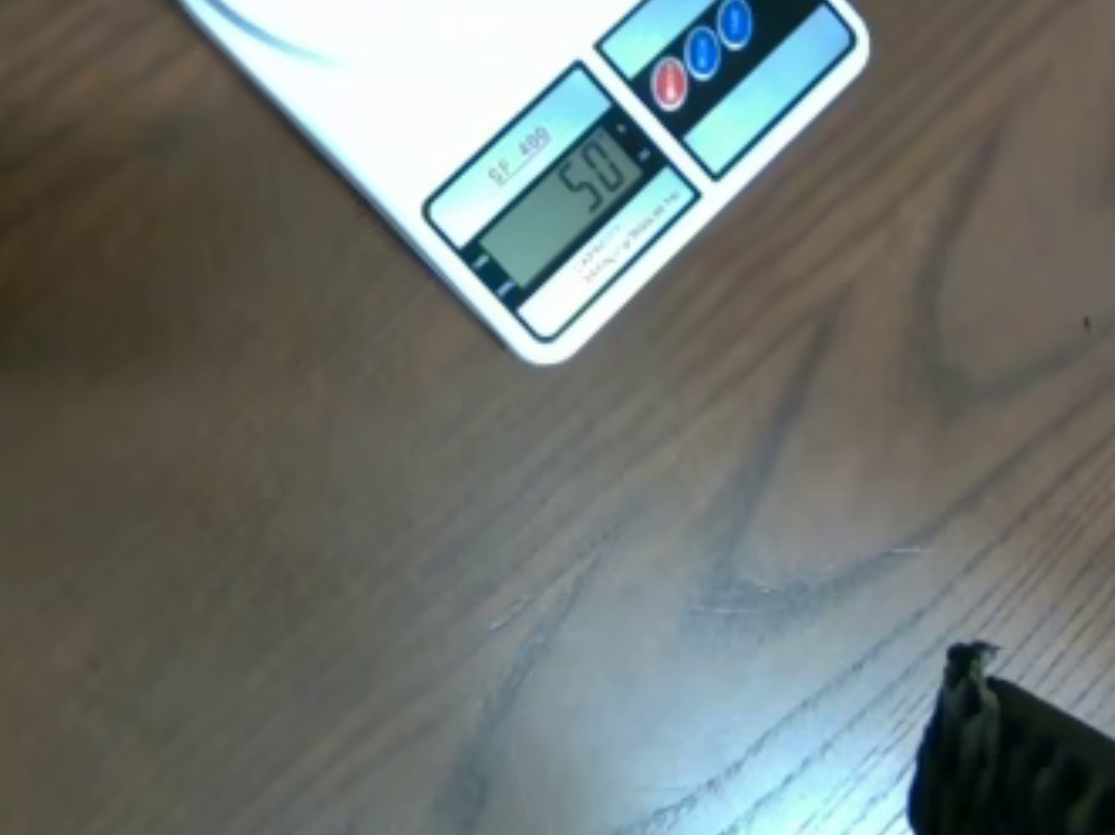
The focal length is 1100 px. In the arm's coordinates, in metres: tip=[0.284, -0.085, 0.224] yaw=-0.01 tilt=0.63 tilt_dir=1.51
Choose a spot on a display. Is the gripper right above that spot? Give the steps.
Display: at (594, 176)
Going straight down, the gripper lands at: (380, 599)
Offset right in the image ~ 0.061 m
Offset up in the image ~ 0.126 m
Image right, in the arm's axes = (cos(yaw), sin(yaw)) = (cos(-0.01), sin(-0.01)) = (1.000, -0.010)
Image up, in the arm's axes = (-sin(yaw), cos(yaw)) = (0.010, 1.000)
Move = offset right * image right + offset up * image up = 0.061 * (1.000, -0.010) + 0.126 * (0.010, 1.000) = (0.062, 0.125) m
Target = tip + move = (0.284, -0.085) + (0.062, 0.125) = (0.346, 0.040) m
Length of the move = sqrt(0.062**2 + 0.125**2) = 0.140 m
Lined up (within 0.02 m)? 0.140 >= 0.02, so no
